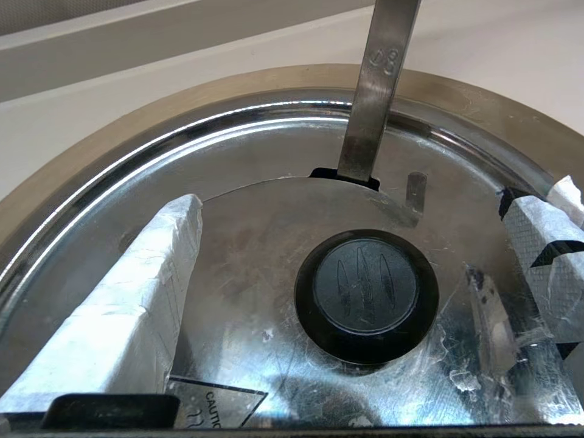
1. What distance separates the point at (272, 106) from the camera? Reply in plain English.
About 19.3 cm.
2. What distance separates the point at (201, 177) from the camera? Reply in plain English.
About 18.3 cm.
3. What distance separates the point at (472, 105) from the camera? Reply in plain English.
About 17.5 cm.
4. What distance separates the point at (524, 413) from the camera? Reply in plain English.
About 11.2 cm.
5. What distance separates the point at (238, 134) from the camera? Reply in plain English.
About 19.3 cm.
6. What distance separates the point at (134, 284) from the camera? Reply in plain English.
About 8.7 cm.
